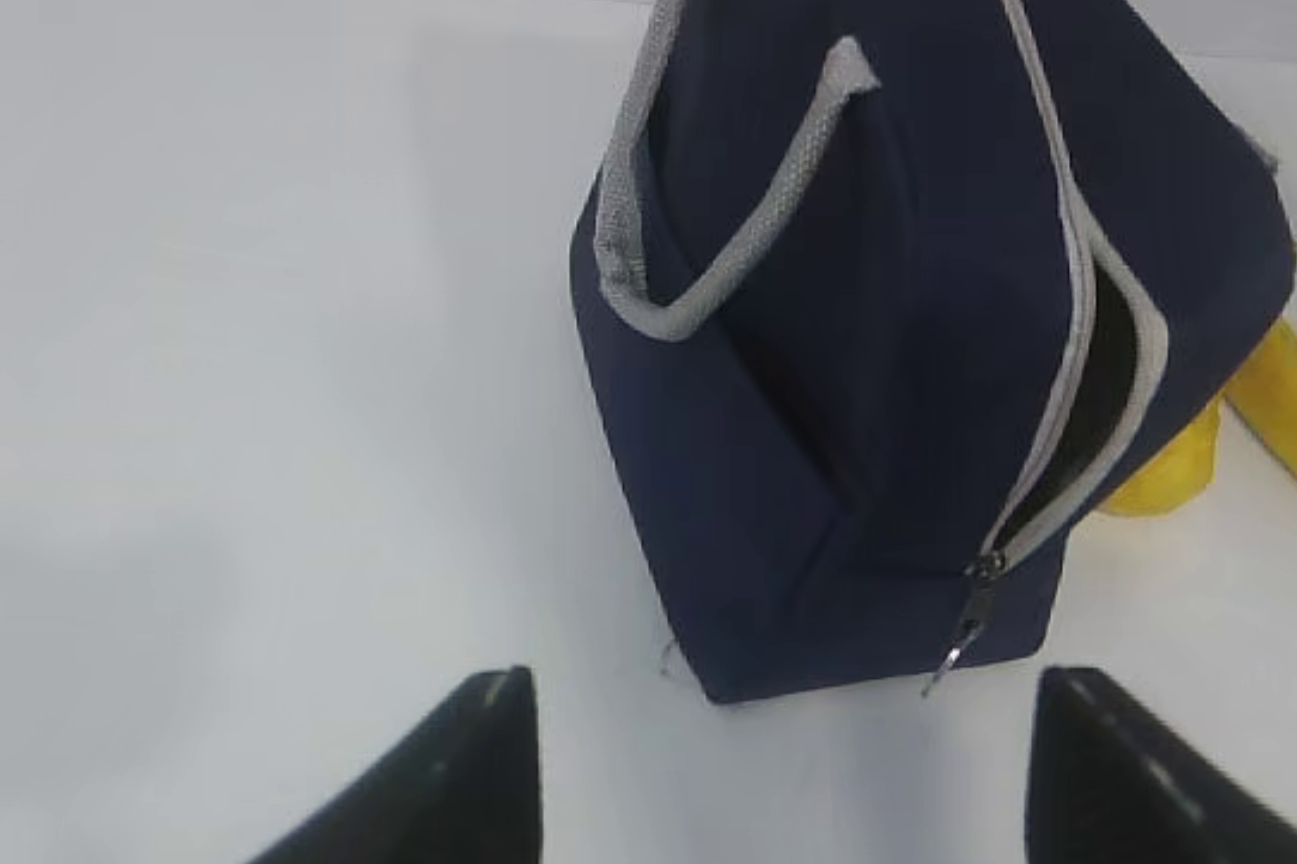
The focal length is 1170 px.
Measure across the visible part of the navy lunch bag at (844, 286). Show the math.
Real size ≈ 26.8 cm
Edges: (579, 325), (1285, 224)
Apparent size = √((1285 - 579)² + (325 - 224)²) = 713 px
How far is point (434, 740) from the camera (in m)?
0.100
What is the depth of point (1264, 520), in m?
0.540
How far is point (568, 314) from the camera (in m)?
0.514
